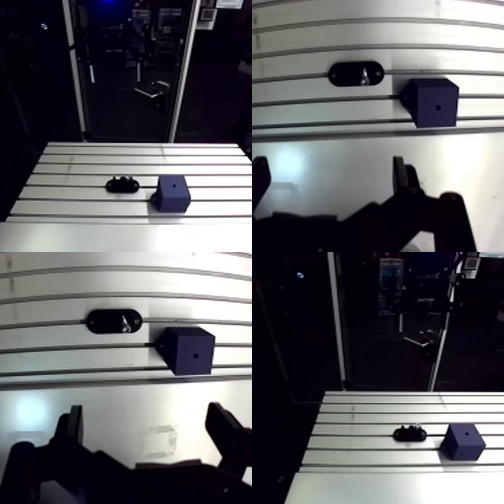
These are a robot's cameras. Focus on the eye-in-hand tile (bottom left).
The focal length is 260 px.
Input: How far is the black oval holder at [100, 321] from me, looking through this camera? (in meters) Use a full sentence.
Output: The black oval holder at [100, 321] is at a depth of 0.456 meters.
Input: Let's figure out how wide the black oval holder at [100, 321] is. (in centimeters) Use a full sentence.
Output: The black oval holder at [100, 321] is roughly 4.5 centimeters across.
